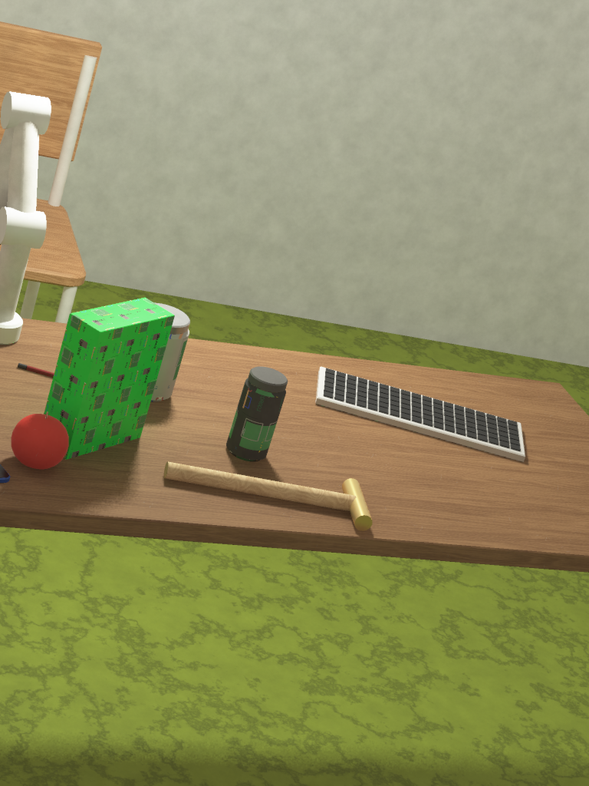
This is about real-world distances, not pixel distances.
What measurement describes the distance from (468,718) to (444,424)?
3.021 ft

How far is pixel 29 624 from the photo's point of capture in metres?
3.915

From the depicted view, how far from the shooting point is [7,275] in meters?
3.155

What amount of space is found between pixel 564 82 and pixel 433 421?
2407mm

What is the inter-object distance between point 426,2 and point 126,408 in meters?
2.661

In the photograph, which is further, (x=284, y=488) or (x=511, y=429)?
(x=511, y=429)

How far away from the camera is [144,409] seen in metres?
3.013

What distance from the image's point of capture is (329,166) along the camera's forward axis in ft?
18.065

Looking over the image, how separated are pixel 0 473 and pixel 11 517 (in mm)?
84

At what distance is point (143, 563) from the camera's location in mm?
4243

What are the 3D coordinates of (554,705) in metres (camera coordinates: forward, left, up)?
(4.198, -0.538, -0.646)

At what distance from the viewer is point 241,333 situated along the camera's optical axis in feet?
17.992

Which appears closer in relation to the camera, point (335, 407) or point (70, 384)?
point (70, 384)

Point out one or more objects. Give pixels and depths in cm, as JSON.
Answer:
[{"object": "hammer", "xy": [278, 490], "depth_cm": 297.3}, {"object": "jar", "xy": [257, 414], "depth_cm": 303.3}]

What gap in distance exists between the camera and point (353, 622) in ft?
14.013

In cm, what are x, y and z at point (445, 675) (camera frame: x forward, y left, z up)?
(418.5, -31.2, -58.1)

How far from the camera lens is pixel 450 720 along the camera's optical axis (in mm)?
4034

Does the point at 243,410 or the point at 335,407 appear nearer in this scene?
the point at 243,410
